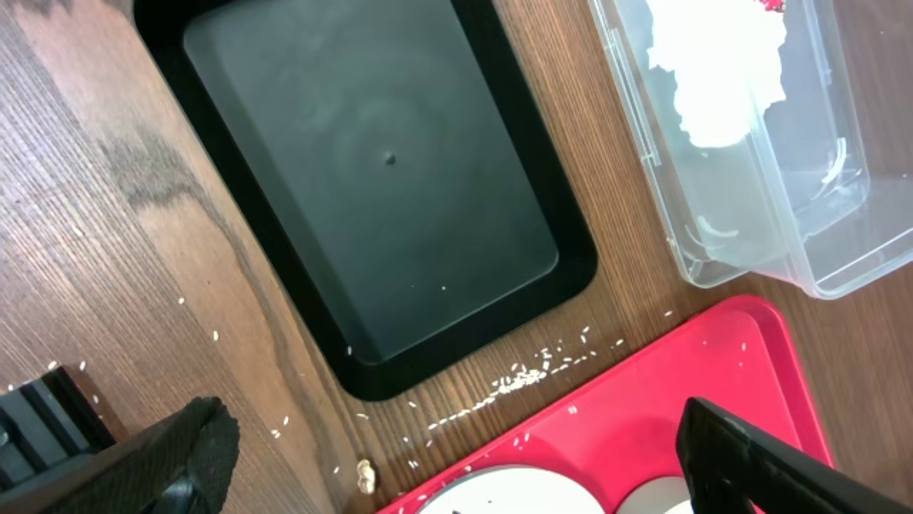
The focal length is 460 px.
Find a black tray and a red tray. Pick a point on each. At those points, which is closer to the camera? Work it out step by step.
Black tray: at (357, 100), depth ≈ 30.3 cm
Red tray: at (601, 440), depth ≈ 37.4 cm
Comparison: 30.3 < 37.4
Answer: black tray
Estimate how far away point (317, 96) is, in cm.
29.7
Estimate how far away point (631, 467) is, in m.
0.383
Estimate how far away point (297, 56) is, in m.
0.292
